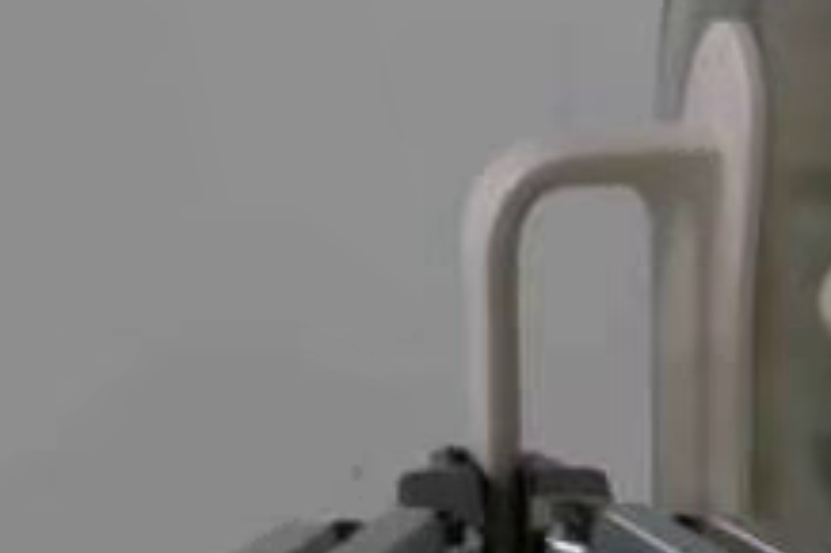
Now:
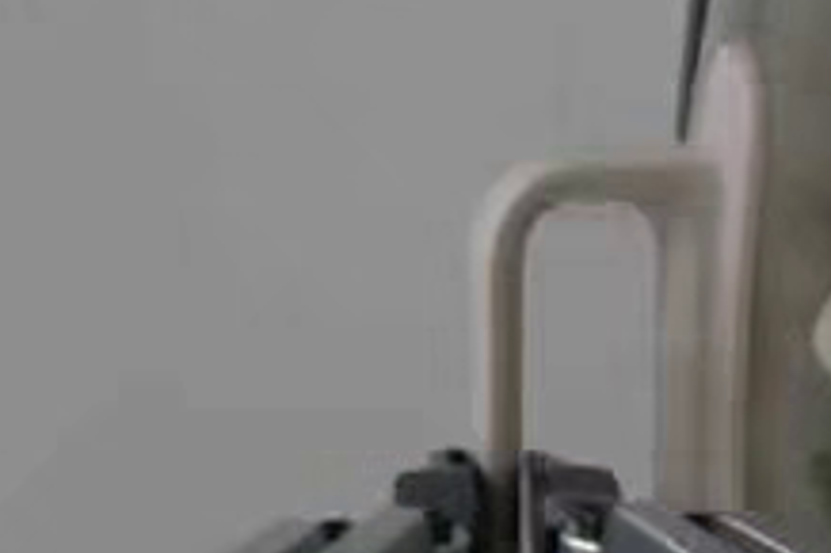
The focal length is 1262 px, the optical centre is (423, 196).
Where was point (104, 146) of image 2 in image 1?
[105, 95]
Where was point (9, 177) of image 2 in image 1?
[10, 127]
